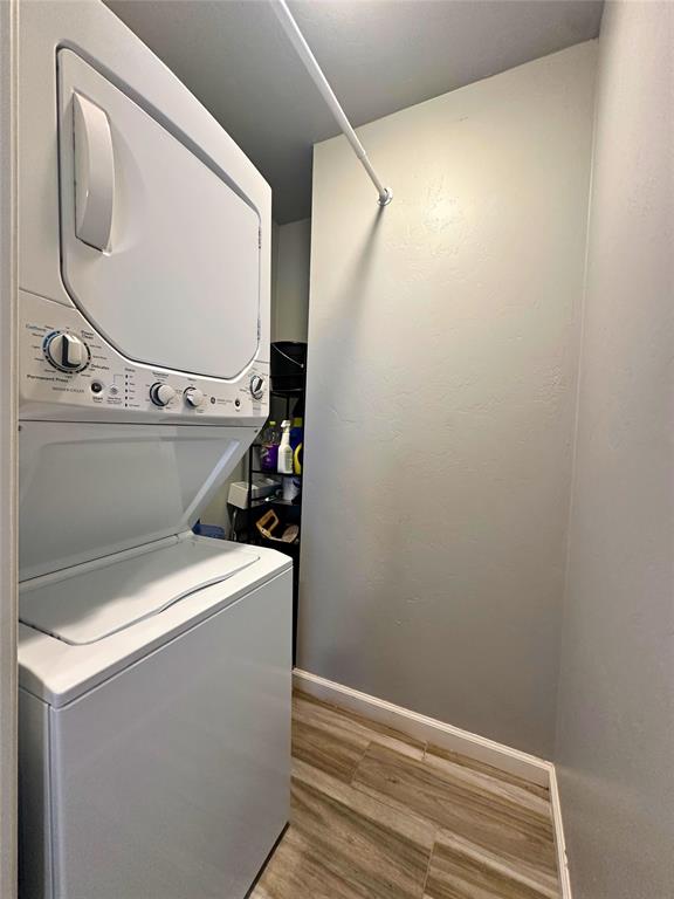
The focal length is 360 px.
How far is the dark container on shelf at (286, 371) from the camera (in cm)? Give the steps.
Edge pixels: (288, 341), (288, 394)
Actual span: about 32.2 cm
Apparent span = 394 - 341 = 53 px
Depth = focal length * actual span / apparent span = 360 * 32.2 / 53 = 218.7 cm
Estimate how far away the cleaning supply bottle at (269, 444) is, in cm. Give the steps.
Edge pixels: (271, 421), (267, 472)
Actual span: about 31.9 cm
Apparent span = sqrt((271 - 267)^2 + (472 - 421)^2) = 51 px
Depth = focal length * actual span / apparent span = 360 * 31.9 / 51 = 225.2 cm
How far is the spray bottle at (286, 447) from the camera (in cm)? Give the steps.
Edge pixels: (285, 420), (285, 474)
Actual span: about 32.5 cm
Apparent span = 474 - 420 = 54 px
Depth = focal length * actual span / apparent span = 360 * 32.5 / 54 = 216.7 cm
